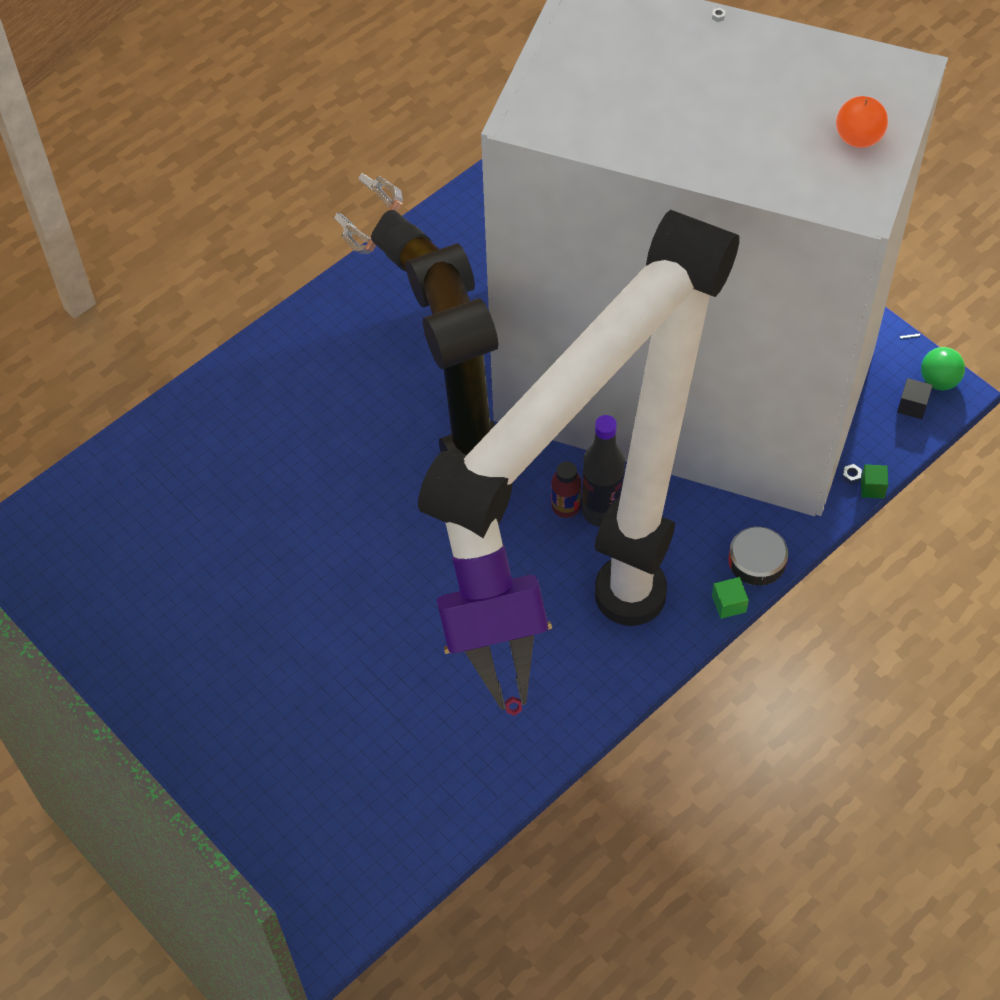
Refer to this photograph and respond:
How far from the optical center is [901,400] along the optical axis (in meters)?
2.839

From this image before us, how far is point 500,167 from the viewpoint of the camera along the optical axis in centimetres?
236.5

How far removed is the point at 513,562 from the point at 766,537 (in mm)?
374

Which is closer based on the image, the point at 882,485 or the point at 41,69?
the point at 882,485

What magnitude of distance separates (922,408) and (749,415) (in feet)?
1.202

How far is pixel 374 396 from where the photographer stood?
2906 mm

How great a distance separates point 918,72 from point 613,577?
2.632ft

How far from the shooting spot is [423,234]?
2.787 m

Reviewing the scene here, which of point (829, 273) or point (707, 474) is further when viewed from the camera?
point (707, 474)

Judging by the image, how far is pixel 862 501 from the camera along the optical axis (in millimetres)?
2785

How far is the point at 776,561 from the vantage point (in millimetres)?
2694

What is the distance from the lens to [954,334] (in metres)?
4.092

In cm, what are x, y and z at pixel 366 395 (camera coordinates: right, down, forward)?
(-20.9, -16.4, 290.7)

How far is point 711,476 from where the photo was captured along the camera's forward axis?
278.3 cm

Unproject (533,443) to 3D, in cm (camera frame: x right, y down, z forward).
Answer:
(3.9, -6.6, 218.0)

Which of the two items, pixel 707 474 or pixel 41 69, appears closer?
pixel 707 474

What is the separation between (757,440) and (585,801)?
3.642 ft
